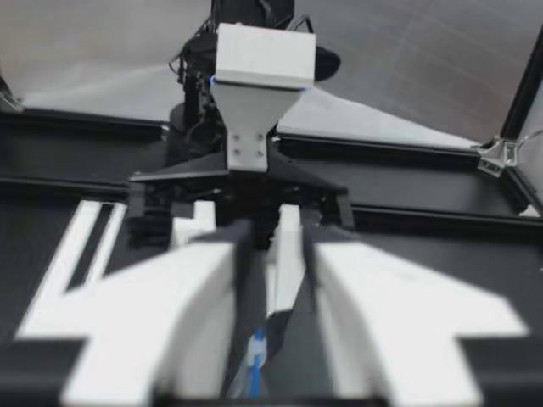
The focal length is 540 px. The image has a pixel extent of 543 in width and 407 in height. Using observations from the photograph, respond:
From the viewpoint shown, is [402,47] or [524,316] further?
[402,47]

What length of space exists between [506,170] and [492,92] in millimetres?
161

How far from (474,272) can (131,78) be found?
0.586m

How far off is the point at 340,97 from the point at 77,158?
46.5 cm

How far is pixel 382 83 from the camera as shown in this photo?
89.8 cm

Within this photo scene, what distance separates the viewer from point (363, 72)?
894mm

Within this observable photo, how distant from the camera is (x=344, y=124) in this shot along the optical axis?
84.0 centimetres

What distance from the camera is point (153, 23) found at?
2.733ft

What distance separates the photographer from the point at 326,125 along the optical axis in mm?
829

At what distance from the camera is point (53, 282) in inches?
19.47

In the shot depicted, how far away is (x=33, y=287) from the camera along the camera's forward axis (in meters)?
0.487

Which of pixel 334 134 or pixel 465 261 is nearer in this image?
pixel 465 261

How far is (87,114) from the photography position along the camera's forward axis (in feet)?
2.399

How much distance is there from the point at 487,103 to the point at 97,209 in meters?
0.628

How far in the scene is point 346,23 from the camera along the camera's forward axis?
0.852 metres

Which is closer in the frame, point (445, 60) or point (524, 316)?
point (524, 316)

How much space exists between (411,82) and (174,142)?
44.3 centimetres

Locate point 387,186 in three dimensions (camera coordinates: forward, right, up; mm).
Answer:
(711, 156, 33)

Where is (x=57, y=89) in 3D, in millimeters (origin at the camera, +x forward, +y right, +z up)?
(796, -312, 180)

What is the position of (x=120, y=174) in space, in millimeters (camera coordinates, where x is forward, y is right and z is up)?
(649, -178, 45)

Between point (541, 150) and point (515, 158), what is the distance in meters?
0.037
